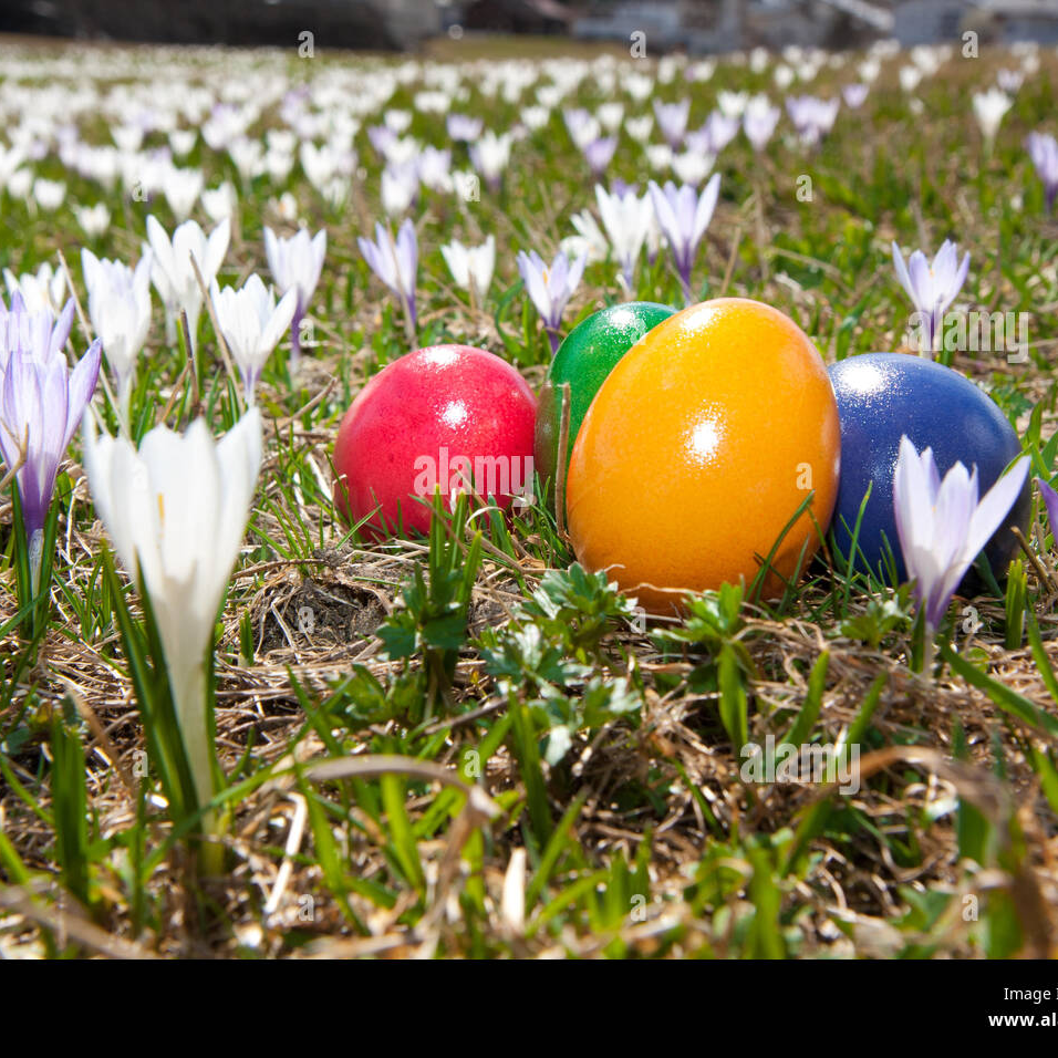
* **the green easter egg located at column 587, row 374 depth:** 31 centimetres
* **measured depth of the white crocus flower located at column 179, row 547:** 20 centimetres
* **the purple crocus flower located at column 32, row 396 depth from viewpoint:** 25 centimetres
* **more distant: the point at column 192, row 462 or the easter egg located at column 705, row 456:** The easter egg located at column 705, row 456
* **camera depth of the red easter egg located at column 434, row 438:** 29 centimetres
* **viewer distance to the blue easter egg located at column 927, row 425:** 28 centimetres
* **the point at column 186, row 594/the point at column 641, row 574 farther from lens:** The point at column 641, row 574
